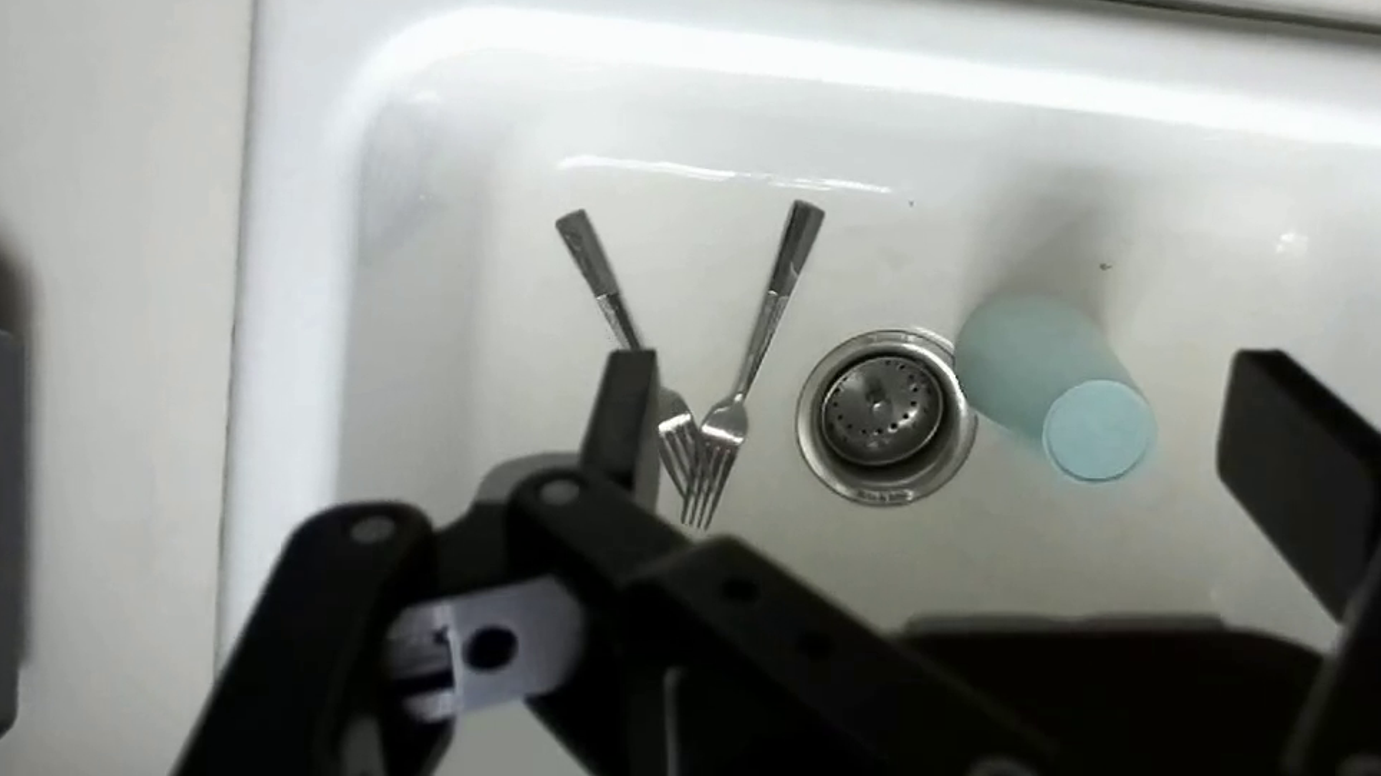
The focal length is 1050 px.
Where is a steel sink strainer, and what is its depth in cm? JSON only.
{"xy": [883, 408], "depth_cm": 68.5}
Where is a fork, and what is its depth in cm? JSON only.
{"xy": [722, 427], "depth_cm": 65.9}
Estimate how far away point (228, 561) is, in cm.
44.9
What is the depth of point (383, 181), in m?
0.456
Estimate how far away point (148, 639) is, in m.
0.460
